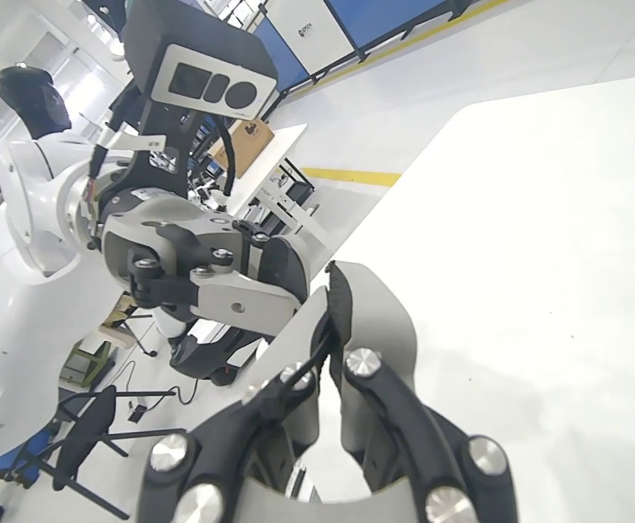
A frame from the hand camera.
How far is pixel <508, 110> from me, looking through this camera? Tell me briefly.
It's roughly 0.504 metres from the lens.
Could you figure out which of pixel <196, 107> and pixel <455, 173> is farther away? Tell me briefly.
Pixel <455, 173> is the more distant one.
How far back from the lens is pixel <220, 92>? Tell me briefly.
Roughly 0.182 metres from the viewpoint.
